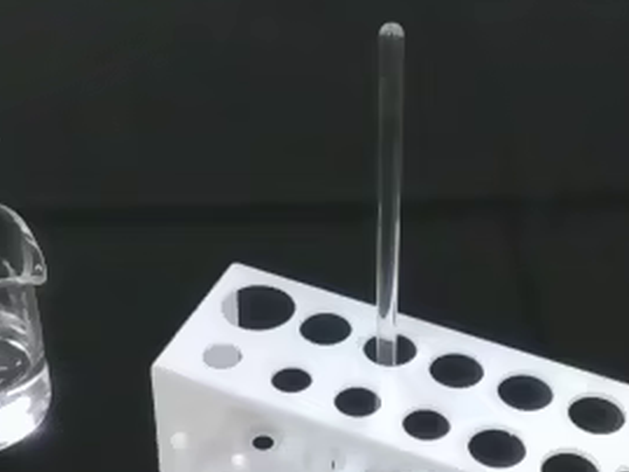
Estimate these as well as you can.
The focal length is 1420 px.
deeper object, the spot at pixel (256, 265) vs the spot at pixel (550, 29):
spot at pixel (550, 29)
range to the spot at pixel (623, 354) (inches):
27
viewer distance to the spot at pixel (571, 64) (inches):
35
